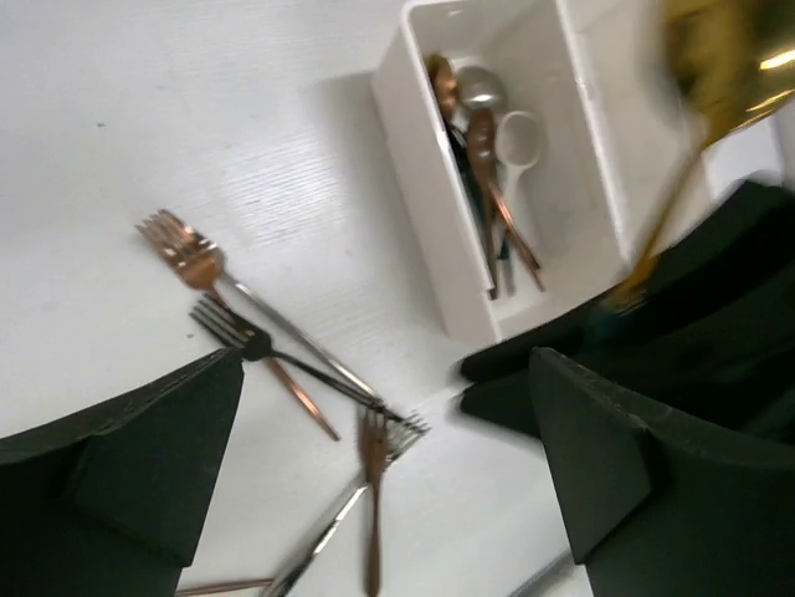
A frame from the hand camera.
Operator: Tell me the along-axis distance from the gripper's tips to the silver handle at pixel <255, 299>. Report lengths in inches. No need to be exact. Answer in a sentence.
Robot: The remaining forward travel before the fingers are even with the silver handle at pixel <255, 299> is 6 in.
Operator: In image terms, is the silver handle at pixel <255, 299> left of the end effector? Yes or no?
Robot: yes
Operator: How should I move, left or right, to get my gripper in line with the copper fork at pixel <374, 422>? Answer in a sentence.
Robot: Measured against the claw, the copper fork at pixel <374, 422> lies left.
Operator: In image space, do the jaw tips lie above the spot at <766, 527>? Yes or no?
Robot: Yes.
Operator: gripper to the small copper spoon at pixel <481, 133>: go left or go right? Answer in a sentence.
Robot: With respect to the fingers, the small copper spoon at pixel <481, 133> is located on the right.
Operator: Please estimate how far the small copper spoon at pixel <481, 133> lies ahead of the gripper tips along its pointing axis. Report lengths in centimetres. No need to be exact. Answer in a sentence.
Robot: For the fingertips to be even with the small copper spoon at pixel <481, 133>, the arm must advance 27 cm.
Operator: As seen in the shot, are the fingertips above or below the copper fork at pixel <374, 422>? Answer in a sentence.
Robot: In the shot, the fingertips are above the copper fork at pixel <374, 422>.
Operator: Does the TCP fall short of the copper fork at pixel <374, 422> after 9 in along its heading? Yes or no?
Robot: no
